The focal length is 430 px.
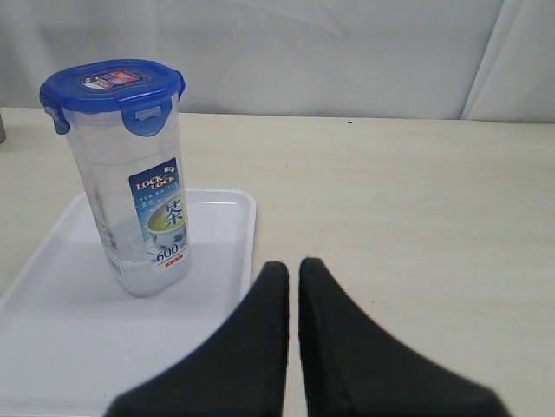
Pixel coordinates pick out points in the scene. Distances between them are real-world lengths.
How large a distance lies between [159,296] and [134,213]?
95 mm

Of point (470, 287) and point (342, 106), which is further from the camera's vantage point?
point (342, 106)

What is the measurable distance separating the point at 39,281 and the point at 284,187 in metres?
0.279

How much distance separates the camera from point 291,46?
26.07 inches

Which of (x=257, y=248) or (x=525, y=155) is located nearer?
(x=257, y=248)

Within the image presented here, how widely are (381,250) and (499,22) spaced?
0.410 meters

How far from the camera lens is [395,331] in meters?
0.351

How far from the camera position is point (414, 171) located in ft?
1.871

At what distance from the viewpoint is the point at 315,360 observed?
84mm

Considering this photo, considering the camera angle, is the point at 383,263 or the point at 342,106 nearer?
the point at 383,263

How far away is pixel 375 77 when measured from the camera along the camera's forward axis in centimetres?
68.1

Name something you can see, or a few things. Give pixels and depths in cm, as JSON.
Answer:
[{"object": "tray", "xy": [52, 348], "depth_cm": 32.9}]

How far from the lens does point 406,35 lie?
0.637 metres

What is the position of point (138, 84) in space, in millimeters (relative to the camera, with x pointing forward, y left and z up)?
(276, 89, 69)

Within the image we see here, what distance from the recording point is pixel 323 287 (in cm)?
9.6

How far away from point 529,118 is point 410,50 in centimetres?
22.8

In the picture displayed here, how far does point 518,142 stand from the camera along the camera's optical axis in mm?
646

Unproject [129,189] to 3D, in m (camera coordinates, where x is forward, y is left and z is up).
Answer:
(0.302, 0.104, 0.002)
